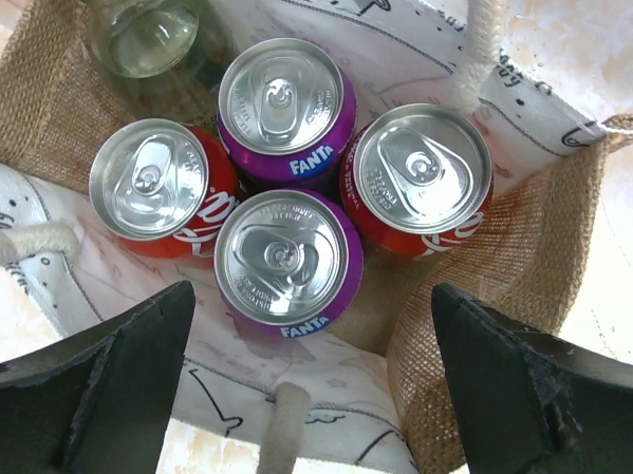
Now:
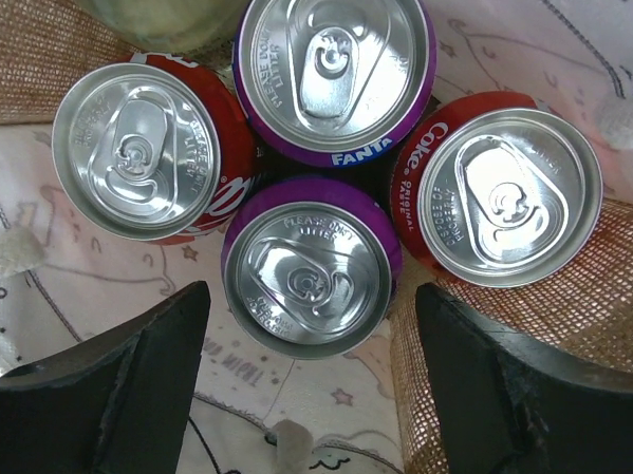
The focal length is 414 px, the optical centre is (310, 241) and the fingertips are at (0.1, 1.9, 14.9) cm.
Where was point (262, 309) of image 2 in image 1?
[245, 286]
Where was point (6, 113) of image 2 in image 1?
[58, 172]
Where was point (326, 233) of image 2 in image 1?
[290, 215]
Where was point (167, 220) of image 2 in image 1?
[168, 225]
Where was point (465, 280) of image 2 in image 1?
[405, 231]
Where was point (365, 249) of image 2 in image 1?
[323, 224]
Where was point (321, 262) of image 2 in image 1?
[290, 237]
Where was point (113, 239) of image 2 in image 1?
[130, 268]
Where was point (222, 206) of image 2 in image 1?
[213, 213]
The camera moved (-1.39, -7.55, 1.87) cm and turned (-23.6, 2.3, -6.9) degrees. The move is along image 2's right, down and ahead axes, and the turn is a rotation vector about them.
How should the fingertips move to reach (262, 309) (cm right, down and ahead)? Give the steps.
Same point in image 1: (245, 286)
Lens distortion: small
Without the rotation = (245, 286) rotated by (23.6, -2.3, 6.9) degrees = (230, 101)
Shift in y = 101 - 309 = -208 px
Pixels from centre = 101 - 241 = -140 px
Depth = (focal length * move down - pixels from centre * move ahead) / shift = (414 * (-7.55) - (-140) * 1.87) / (-208) = (-3125.7 - (-261.8)) / (-208) = -2863.9 / (-208) = 13.8 cm
Right of the camera = (x - centre x) * depth / focal length = (262 - 310) * 13.8 / 414 = -1.6 cm
Down from the camera = (y - centre y) * depth / focal length = (309 - 241) * 13.8 / 414 = 2.3 cm
From the fingertips = (right, down, depth) - fingertips = (-1.6, 2.3, 13.8) - (0.1, 1.9, 14.9) = (-1.7, 0.4, -1.1) cm
Between the fingers? yes
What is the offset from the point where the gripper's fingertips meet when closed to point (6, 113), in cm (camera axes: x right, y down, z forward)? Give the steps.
Same point in image 1: (58, 172)
Lens distortion: small
Without the rotation = (58, 172) rotated by (23.6, -2.3, 6.9) degrees = (5, -75)
Shift in y = -75 - 113 = -188 px
Pixels from centre = -75 - 241 = -316 px
Depth = (focal length * move down - pixels from centre * move ahead) / shift = (414 * (-7.55) - (-316) * 1.87) / (-188) = (-3125.7 - (-590.92)) / (-188) = -2534.78 / (-188) = 13.5 cm
Right of the camera ≈ -10.1 cm
Down from the camera ≈ -4.2 cm
From the fingertips = (right, down, depth) - fingertips = (-10.1, -4.2, 13.5) - (0.1, 1.9, 14.9) = (-10.2, -6.1, -1.4) cm
Between the fingers? no
